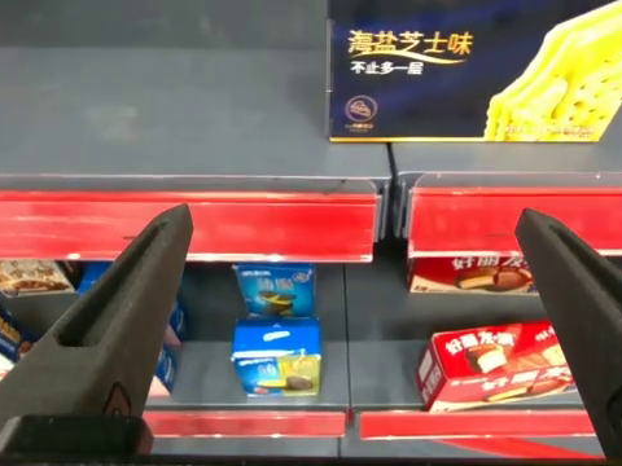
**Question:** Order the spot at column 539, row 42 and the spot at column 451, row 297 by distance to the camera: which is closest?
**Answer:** the spot at column 539, row 42

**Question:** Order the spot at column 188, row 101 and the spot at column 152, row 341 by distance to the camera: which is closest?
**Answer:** the spot at column 152, row 341

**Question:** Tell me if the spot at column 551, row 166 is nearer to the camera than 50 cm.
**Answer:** yes

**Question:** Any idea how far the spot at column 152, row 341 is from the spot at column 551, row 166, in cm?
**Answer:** roughly 22.4 cm

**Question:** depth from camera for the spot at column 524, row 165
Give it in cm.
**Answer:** roughly 23.0 cm

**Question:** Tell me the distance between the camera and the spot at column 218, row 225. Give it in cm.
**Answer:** roughly 23.6 cm

